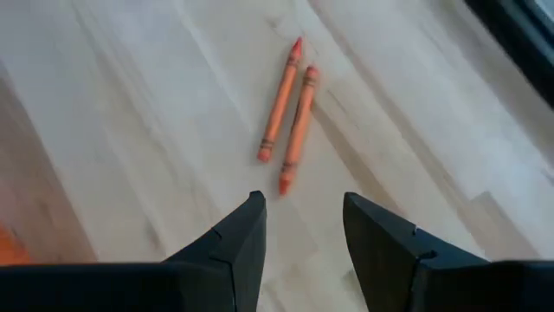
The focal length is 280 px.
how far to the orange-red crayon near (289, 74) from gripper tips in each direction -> 0.6 cm left / 4.0 cm up / 10.6 cm forward.
